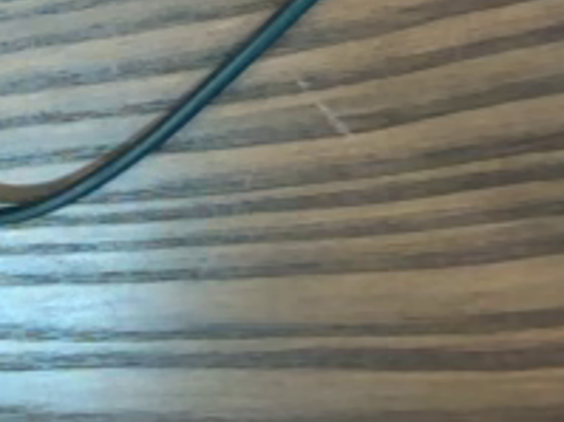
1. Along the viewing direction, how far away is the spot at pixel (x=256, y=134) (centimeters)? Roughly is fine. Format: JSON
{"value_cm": 18}
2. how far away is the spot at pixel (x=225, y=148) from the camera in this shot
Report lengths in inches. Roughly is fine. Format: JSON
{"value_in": 7}
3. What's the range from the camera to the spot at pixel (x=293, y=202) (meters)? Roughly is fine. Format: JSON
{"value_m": 0.18}
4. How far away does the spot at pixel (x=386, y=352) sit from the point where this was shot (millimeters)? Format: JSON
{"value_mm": 198}
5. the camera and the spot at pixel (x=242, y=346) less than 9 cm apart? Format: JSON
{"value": false}
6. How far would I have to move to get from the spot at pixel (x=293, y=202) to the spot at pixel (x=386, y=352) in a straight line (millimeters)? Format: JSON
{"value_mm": 38}
